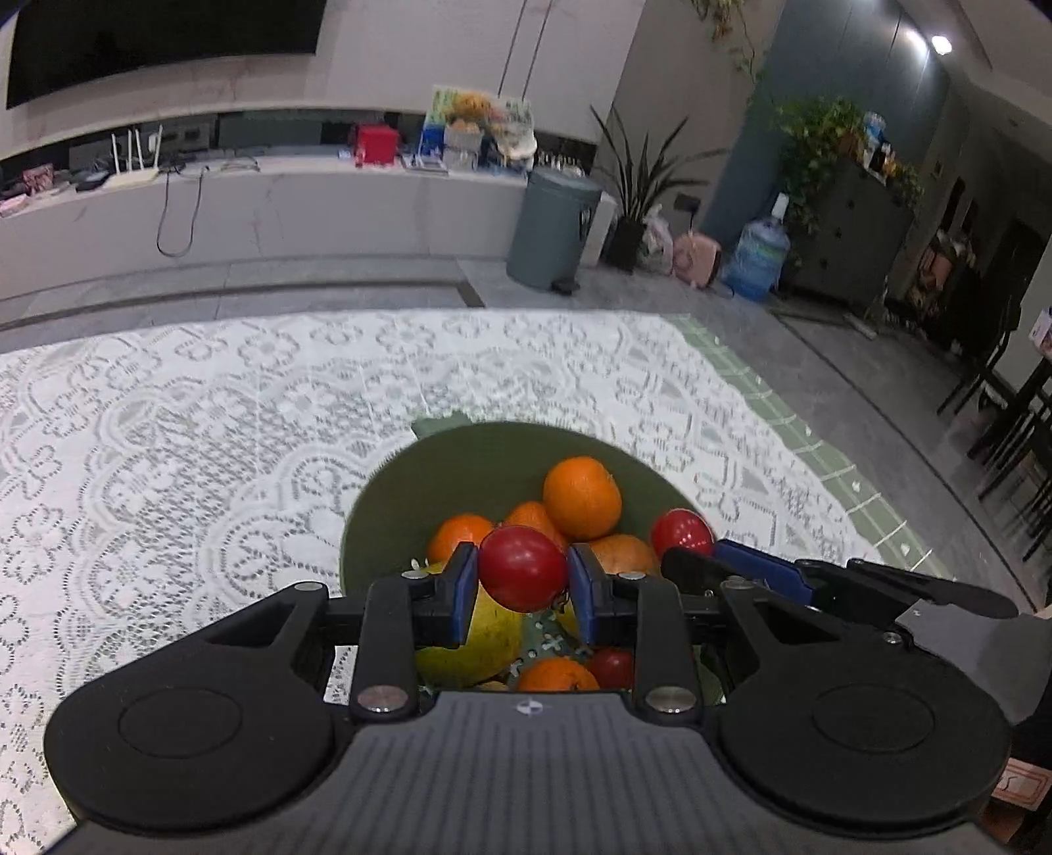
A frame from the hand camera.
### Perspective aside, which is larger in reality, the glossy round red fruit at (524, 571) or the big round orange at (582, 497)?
The big round orange.

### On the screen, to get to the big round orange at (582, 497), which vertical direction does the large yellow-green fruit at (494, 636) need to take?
Up.

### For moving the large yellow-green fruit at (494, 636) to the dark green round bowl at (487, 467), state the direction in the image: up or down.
Up.

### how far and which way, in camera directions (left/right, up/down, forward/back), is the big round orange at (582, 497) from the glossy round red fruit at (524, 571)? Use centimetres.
3.1 centimetres right, 0.8 centimetres up, 12.4 centimetres forward.

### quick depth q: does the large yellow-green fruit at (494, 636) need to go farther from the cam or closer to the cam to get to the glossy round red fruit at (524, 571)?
Closer.

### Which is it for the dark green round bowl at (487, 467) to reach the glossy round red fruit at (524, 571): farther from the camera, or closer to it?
Closer.

